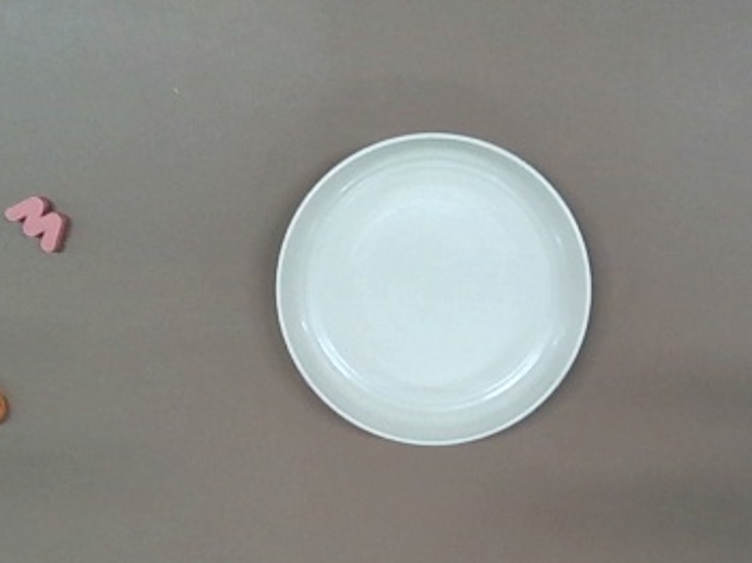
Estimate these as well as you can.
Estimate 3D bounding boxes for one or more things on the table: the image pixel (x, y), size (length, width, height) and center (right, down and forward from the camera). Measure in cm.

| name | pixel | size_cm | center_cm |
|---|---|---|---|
| white plate | [433, 290] | [19.5, 19.3, 1.8] | [3.7, 0.8, 54.0] |

